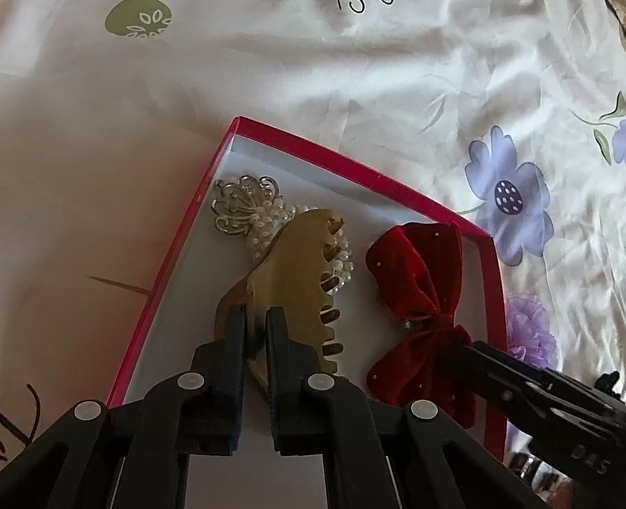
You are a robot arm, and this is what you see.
Q1. Locate the red-rimmed box with one point.
A1. [324, 154]

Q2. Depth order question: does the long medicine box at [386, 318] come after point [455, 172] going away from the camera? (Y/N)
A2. Long medicine box not found

